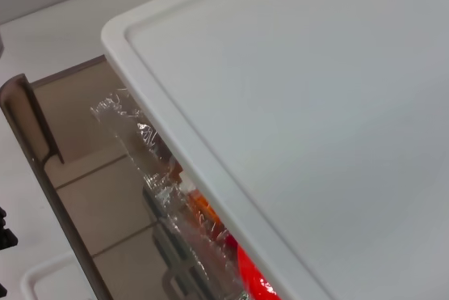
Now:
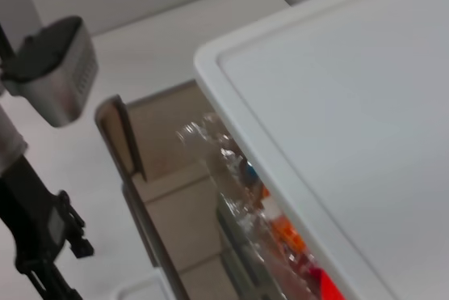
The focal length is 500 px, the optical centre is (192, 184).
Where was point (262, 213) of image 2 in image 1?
[179, 185]
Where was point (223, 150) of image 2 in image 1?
[139, 125]
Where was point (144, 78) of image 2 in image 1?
[69, 61]
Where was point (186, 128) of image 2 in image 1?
[101, 104]
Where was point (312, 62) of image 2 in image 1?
[219, 34]
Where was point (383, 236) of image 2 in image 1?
[286, 197]
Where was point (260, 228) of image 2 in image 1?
[177, 200]
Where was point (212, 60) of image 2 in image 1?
[120, 34]
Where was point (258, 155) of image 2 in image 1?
[167, 127]
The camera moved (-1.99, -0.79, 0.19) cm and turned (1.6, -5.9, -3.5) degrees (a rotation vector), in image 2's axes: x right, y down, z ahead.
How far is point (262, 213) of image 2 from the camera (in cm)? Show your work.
Match in image 1: (179, 185)
Lens distortion: small
Corrected for the turn = (179, 185) rotated by (-1.6, 5.9, 3.5) degrees = (230, 200)
Shift in x = 230 − 262 = -32 px
Pixels from centre = 230 − 192 = 38 px
Depth = (focal length × move right − pixels from centre × move ahead) / shift = (500 × (-1.99) − 38 × 0.19) / (-32) = (-995 − 7.22) / (-32) = -1002.22 / (-32) = 31.3 cm
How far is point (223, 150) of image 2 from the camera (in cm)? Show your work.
Match in image 1: (139, 125)
Lens distortion: small
Corrected for the turn = (139, 125) rotated by (-1.6, 5.9, 3.5) degrees = (194, 138)
Shift in x = 194 − 223 = -29 px
Pixels from centre = 194 − 192 = 2 px
Depth = (focal length × move right − pixels from centre × move ahead) / shift = (500 × (-1.99) − 2 × 0.19) / (-29) = (-995 − 0.38) / (-29) = -995.38 / (-29) = 34.3 cm
